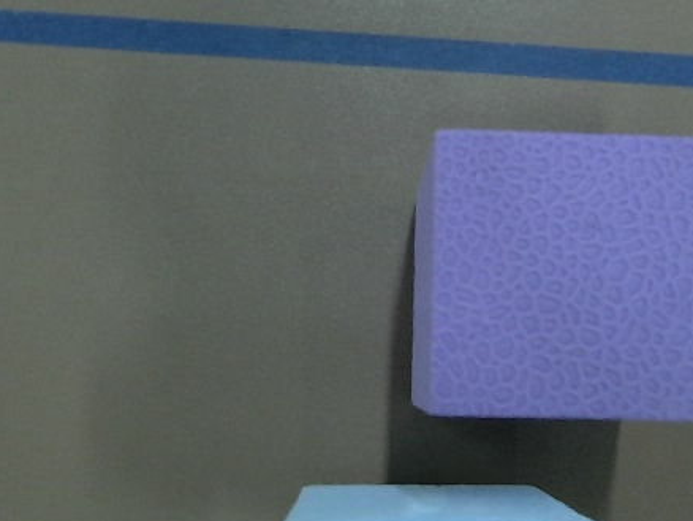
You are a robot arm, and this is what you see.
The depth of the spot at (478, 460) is 8 in.
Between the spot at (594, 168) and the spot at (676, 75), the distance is 3 in.
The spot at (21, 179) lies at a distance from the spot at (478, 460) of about 6 in.
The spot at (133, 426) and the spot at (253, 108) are 4 in apart.
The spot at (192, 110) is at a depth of 9 in.
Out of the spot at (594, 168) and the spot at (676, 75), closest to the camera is the spot at (594, 168).
